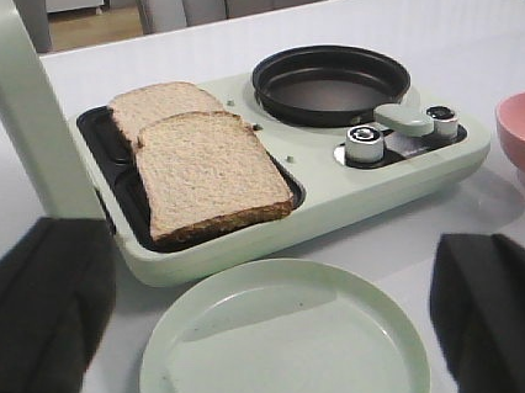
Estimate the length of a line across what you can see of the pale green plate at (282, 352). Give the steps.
Physical span ≈ 18.3 cm
Edge pixels: (144, 353), (424, 353)
Apparent span = 424 - 144 = 280 px
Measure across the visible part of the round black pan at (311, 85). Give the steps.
Physical span ≈ 15.8 cm
Edge pixels: (254, 86), (408, 86)
Apparent span = 408 - 254 = 154 px
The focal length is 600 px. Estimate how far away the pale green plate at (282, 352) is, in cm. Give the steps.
Distance = focal length × physical span / apparent span = 600 × 18.3 / 280 = 39.2 cm
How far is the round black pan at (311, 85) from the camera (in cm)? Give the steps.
Distance = focal length × physical span / apparent span = 600 × 15.8 / 154 = 61.6 cm
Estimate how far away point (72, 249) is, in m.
0.096
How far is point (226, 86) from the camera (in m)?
0.657
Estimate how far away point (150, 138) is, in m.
0.503
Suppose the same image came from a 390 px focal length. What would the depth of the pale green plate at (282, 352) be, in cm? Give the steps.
Distance = focal length × physical span / apparent span = 390 × 18.3 / 280 = 25.5 cm
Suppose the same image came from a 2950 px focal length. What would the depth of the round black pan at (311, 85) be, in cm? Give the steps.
Distance = focal length × physical span / apparent span = 2950 × 15.8 / 154 = 302.7 cm
